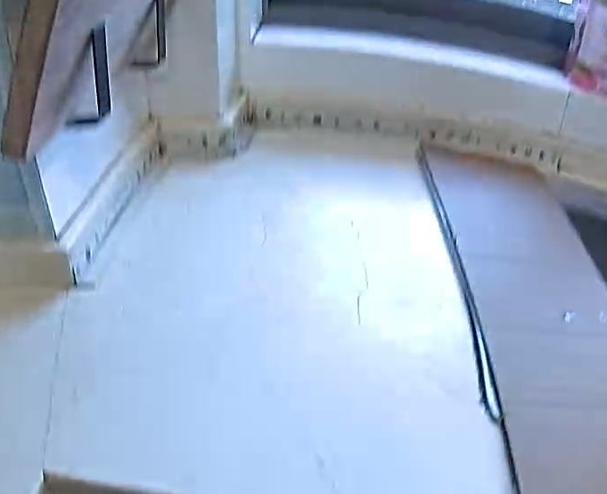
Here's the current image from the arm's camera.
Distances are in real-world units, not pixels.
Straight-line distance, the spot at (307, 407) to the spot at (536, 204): 404 mm.
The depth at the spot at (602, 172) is 721 mm.
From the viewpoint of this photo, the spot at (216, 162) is 646 mm away.
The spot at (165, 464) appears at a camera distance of 316 mm.
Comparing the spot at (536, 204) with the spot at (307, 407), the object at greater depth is the spot at (536, 204).
